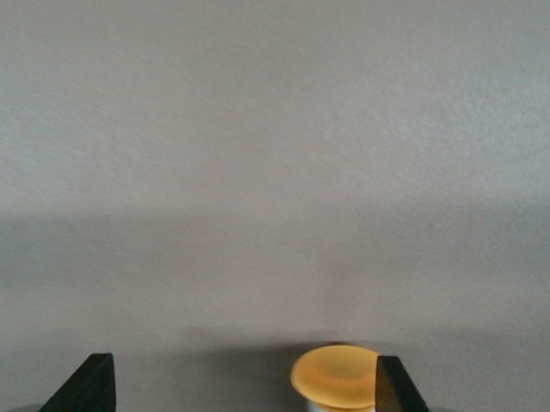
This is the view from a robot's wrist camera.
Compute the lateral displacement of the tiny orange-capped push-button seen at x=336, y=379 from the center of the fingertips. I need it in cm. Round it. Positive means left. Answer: -3
